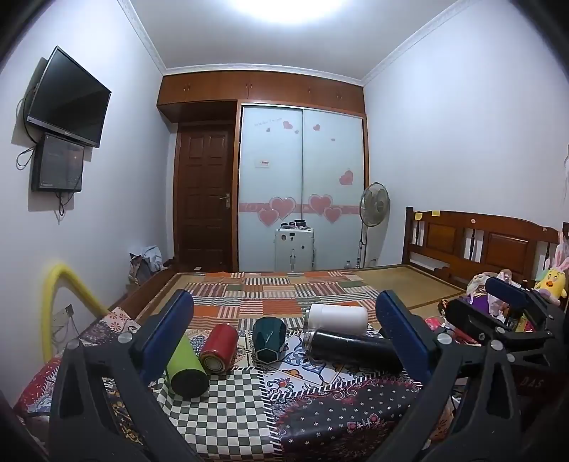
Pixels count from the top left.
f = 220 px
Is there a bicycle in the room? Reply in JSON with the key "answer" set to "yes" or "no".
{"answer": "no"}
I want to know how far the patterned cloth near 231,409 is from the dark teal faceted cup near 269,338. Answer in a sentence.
The vector from the patterned cloth near 231,409 to the dark teal faceted cup near 269,338 has a length of 0.16 m.
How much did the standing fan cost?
The photo can't show what the fan cost, so I can't tell.
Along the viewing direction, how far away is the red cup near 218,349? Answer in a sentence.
The camera depth at the red cup near 218,349 is 0.34 m.
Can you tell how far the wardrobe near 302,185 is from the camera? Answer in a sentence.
Relative to the camera, the wardrobe near 302,185 sits at a depth of 2.39 m.
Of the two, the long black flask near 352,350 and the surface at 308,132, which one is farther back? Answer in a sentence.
Of the two, the long black flask near 352,350 and the surface at 308,132, the farther is the surface at 308,132.
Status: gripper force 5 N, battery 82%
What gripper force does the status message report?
The status message reports a gripper force of 5 N.
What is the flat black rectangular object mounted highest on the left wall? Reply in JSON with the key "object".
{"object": "television"}
